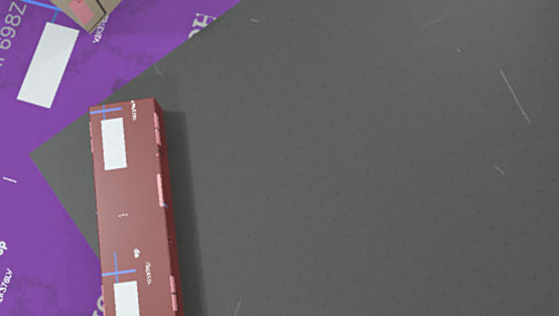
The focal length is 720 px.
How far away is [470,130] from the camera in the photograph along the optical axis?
50.1cm

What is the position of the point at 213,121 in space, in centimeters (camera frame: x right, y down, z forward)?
(-4.7, -2.6, 50.9)

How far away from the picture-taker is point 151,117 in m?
0.475

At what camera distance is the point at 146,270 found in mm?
454

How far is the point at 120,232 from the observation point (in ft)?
1.508

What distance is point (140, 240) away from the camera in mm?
458

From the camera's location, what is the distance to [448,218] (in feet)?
1.605

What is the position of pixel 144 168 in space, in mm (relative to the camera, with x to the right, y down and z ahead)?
(-88, 7, 468)

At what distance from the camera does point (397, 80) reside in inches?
20.09

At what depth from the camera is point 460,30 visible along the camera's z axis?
1.694ft

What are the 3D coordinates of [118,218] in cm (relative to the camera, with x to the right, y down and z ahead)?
(-10.3, 3.9, 46.2)

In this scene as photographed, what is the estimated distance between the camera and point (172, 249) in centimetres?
47.2

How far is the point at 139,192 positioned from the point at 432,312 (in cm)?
20.4
